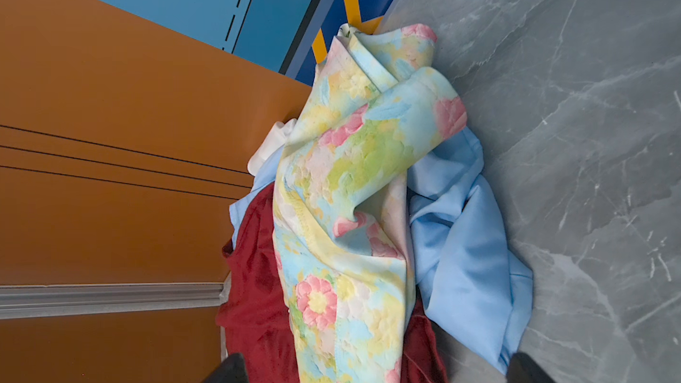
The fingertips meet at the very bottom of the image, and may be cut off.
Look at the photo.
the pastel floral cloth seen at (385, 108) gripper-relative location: 0 inches to the right; 1 inch up; 5 inches forward
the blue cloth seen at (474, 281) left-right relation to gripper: right
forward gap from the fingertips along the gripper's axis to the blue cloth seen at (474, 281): 4 inches
